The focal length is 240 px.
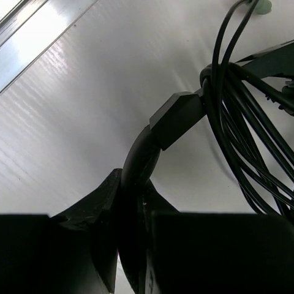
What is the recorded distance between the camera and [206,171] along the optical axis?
0.682 feet

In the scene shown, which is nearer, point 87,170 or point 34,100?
point 34,100

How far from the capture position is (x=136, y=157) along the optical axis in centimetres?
10.5

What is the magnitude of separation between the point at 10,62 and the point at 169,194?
15.5 cm

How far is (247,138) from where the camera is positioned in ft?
0.373

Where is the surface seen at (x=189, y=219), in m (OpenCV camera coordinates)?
(0.006, 0.010, 0.035)

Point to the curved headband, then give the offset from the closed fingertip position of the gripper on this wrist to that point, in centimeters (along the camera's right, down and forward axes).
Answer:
(173, 116), offset (2.2, -3.1, -4.9)

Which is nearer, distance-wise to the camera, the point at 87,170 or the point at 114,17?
the point at 114,17

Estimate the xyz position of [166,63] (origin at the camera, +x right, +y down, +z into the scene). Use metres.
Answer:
(0.014, -0.059, 0.171)

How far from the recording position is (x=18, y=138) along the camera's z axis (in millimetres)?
167

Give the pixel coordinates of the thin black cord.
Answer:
(243, 141)

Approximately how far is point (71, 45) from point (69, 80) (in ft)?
0.073

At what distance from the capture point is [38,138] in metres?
0.170

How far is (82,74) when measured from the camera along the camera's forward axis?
16.1 centimetres

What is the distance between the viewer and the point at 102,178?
19.1 cm

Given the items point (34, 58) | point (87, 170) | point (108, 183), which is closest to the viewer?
point (108, 183)

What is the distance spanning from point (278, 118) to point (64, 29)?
0.179 metres

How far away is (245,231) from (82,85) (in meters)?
0.153

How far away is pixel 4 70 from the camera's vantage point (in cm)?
15.1
